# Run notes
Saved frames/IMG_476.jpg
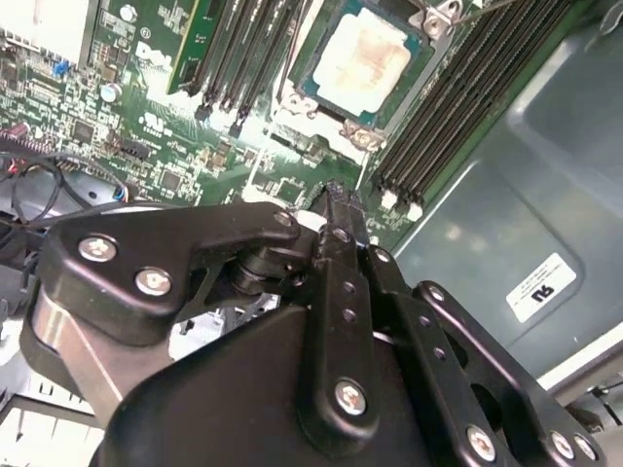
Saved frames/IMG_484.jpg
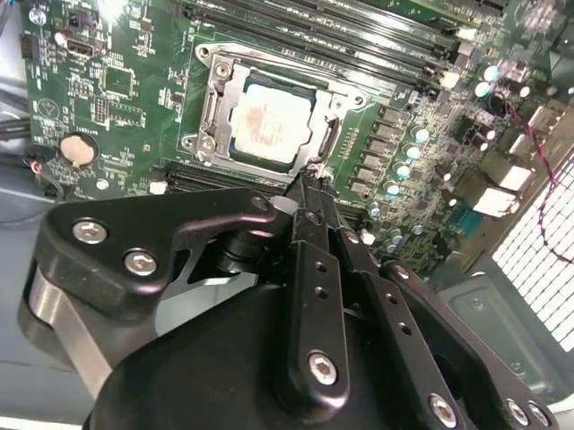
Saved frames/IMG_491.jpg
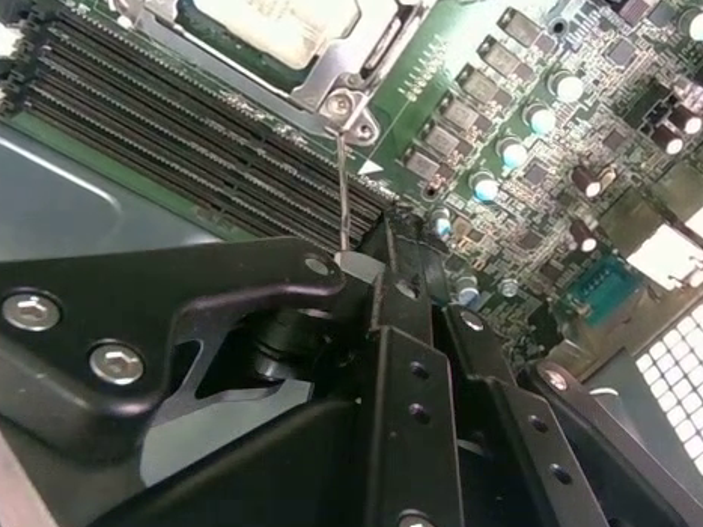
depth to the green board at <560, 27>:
18.3 centimetres
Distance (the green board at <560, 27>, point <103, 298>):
16.2 centimetres
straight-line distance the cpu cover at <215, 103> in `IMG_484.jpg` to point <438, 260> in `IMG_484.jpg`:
20.3 centimetres
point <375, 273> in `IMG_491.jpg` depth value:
13.0 centimetres
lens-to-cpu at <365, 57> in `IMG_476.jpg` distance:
20.6 centimetres
